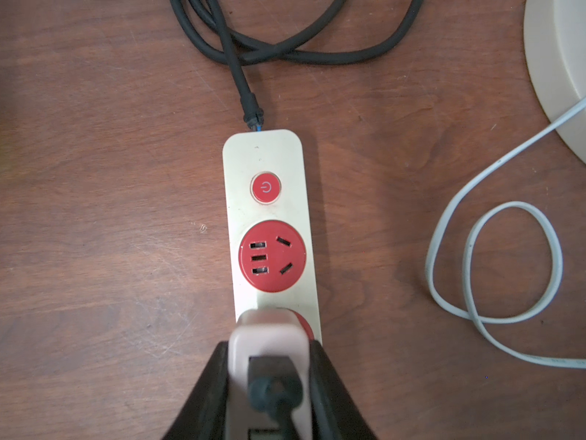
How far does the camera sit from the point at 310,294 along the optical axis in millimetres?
133

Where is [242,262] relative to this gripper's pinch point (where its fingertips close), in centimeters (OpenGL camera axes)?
(-1.9, 2.9, -3.2)

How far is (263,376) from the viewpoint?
61 mm

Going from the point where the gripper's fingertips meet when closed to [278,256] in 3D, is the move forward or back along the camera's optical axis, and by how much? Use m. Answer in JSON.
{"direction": "forward", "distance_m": 0.035}

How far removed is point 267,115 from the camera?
0.533ft

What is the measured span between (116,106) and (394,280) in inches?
8.32

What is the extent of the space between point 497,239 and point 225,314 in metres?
0.191

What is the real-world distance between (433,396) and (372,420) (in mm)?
43

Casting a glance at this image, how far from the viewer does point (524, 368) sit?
0.183 m

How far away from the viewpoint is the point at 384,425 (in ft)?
0.552

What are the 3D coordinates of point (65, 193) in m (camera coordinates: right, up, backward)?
(-0.145, 0.016, -0.144)

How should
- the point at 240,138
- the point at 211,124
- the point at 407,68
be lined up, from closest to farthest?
the point at 240,138 < the point at 211,124 < the point at 407,68

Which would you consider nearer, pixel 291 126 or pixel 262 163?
pixel 262 163

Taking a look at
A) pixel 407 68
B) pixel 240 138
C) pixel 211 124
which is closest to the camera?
pixel 240 138

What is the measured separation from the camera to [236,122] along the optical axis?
0.523 ft

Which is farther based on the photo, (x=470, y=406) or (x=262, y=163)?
(x=470, y=406)

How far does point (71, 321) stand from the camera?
143mm

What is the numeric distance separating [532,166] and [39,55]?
340 mm

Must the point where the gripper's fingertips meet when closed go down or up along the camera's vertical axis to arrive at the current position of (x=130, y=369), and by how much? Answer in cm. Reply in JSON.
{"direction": "down", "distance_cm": 3.8}

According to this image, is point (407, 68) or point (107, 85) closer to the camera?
point (107, 85)

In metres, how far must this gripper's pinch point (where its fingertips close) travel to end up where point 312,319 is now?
0.041

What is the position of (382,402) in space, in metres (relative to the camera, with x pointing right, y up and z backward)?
(0.058, -0.110, -0.169)

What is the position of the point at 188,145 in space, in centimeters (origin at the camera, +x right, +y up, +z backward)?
(-6.9, 4.5, -15.5)

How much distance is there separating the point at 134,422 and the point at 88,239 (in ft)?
0.363

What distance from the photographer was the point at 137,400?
0.148m

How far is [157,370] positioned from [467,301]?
200mm

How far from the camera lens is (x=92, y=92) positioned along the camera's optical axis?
14.7 centimetres
